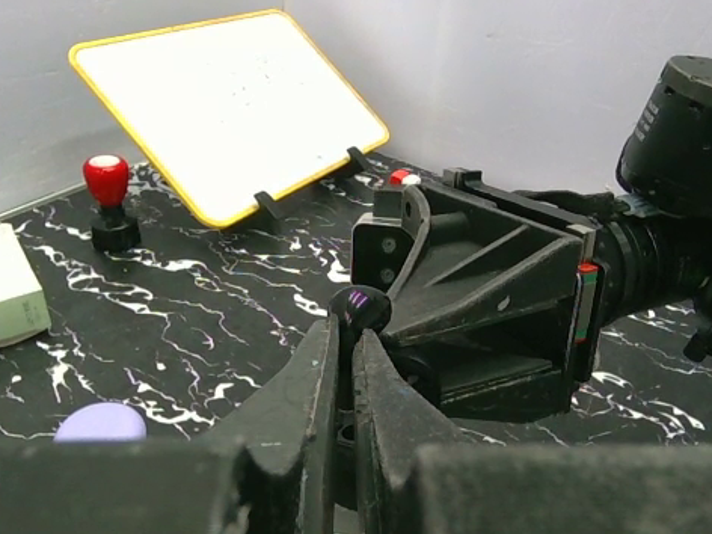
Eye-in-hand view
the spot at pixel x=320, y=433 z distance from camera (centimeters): 8.4
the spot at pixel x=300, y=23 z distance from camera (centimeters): 76.6
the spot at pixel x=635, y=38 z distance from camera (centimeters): 55.8
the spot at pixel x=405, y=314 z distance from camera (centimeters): 18.8
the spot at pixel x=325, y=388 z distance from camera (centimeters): 10.3
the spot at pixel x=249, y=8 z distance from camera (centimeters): 73.9
